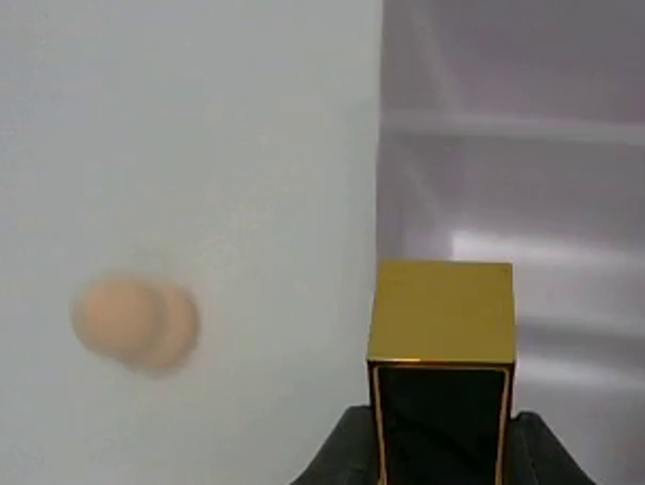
Tell me the depth offset from the surface at (383, 289) to the surface at (639, 310).
Answer: 17.9 cm
The surface at (483, 229) closer than the surface at (535, 28)? Return a boolean.
Answer: False
The surface at (421, 41) vs the surface at (37, 409): is the first one nearer the camera? Return a boolean.
Answer: True
